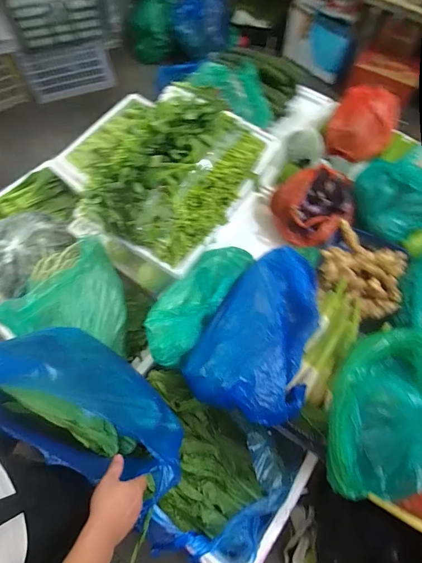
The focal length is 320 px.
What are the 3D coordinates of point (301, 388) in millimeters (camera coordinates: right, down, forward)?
(240, 283, 848)

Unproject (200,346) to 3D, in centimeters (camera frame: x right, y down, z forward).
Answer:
(-3.1, 18.4, 91.3)

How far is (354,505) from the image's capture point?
3.415 ft

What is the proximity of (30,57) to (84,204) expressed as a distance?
1299mm

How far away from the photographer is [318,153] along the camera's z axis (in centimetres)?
118.3

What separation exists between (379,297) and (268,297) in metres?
0.34

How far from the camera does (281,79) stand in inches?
51.65

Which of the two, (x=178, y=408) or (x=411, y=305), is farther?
(x=178, y=408)

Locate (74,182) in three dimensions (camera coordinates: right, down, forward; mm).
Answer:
(-599, -432, 1406)

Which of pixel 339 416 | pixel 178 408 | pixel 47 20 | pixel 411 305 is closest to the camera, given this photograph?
pixel 339 416

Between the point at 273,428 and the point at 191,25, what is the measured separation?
6.924 ft

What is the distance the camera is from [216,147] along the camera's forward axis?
3.220ft

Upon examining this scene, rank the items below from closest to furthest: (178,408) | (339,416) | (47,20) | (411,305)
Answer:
1. (339,416)
2. (411,305)
3. (178,408)
4. (47,20)

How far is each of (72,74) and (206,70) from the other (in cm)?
113.6

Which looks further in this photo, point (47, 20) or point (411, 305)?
point (47, 20)

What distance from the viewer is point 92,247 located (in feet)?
3.54

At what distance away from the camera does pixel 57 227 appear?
45.77 inches

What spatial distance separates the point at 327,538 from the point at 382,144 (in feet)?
4.50

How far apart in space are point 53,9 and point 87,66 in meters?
0.30

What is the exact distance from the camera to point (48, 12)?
1.52 metres

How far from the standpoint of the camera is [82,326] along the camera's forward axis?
102.7 cm

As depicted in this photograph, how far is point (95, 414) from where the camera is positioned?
2.186ft

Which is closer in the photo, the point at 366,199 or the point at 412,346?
the point at 412,346
